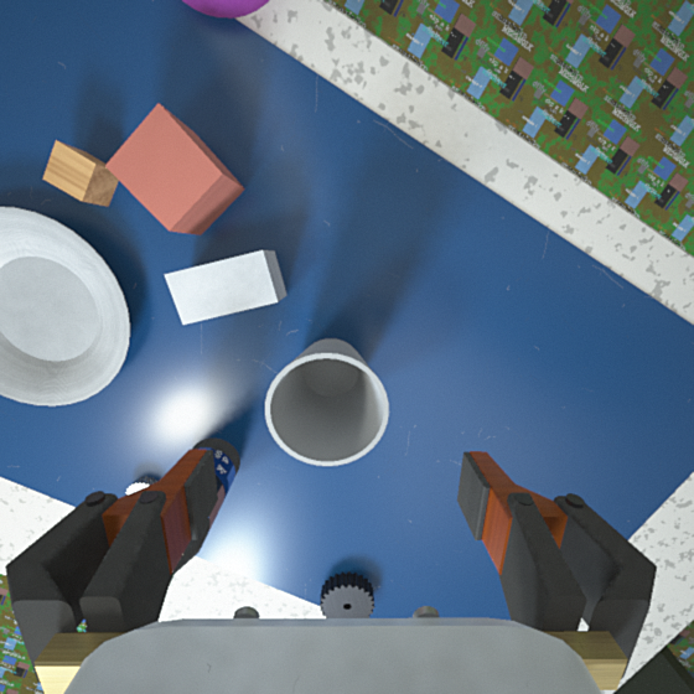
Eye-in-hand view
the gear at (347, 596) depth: 318 mm.
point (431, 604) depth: 342 mm.
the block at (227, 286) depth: 216 mm.
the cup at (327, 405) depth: 262 mm.
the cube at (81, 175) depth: 209 mm.
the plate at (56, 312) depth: 252 mm.
